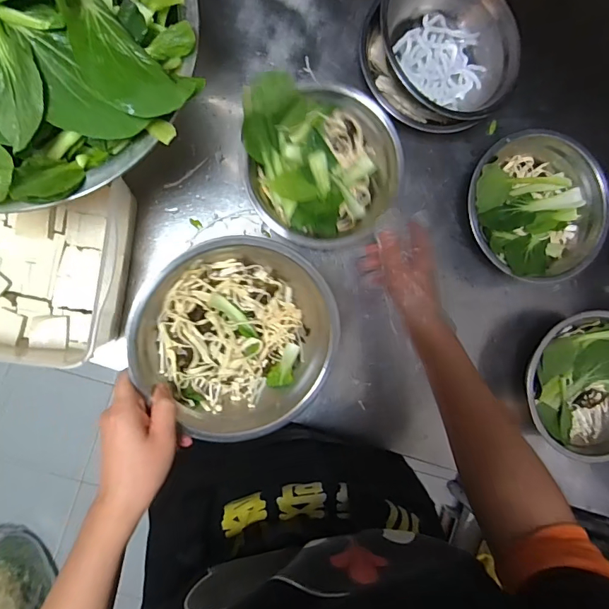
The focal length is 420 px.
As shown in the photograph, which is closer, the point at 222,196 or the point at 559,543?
the point at 559,543

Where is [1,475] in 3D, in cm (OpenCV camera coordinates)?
(-91.5, 51.6, 126.4)

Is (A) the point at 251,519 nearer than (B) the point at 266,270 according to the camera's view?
Yes

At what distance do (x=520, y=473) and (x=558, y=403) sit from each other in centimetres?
24.7

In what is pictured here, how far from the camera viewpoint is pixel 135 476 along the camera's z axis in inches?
13.30

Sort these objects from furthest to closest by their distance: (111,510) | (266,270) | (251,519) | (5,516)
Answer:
(5,516)
(266,270)
(251,519)
(111,510)

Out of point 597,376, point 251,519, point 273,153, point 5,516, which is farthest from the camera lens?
point 5,516

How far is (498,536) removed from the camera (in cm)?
36.6

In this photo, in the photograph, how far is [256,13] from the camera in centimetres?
54.2

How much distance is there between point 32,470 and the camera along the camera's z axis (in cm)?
129.2

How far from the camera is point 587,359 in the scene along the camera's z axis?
0.574 meters

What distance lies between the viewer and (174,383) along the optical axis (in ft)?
1.332

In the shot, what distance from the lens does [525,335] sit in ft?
1.924

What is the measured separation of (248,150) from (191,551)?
1.351 feet

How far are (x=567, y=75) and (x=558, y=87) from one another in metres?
0.021

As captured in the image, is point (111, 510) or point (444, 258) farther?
point (444, 258)

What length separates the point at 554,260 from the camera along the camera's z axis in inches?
22.45

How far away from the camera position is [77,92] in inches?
11.92

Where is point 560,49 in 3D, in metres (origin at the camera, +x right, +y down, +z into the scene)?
(0.406, -0.405, 0.664)

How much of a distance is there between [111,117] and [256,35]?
0.331 m

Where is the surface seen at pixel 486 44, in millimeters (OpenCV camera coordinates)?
(235, -335, 540)

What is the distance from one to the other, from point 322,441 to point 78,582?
271 mm

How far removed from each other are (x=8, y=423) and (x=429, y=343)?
137.6 centimetres
